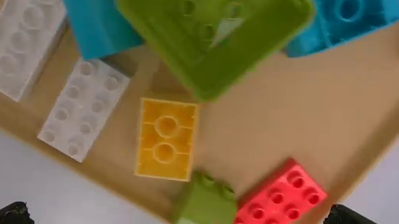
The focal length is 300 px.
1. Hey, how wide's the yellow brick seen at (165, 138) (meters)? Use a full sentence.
Width-wise, the yellow brick seen at (165, 138) comes in at 0.03m.
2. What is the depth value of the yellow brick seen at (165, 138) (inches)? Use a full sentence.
The yellow brick seen at (165, 138) sits 7in from the camera.
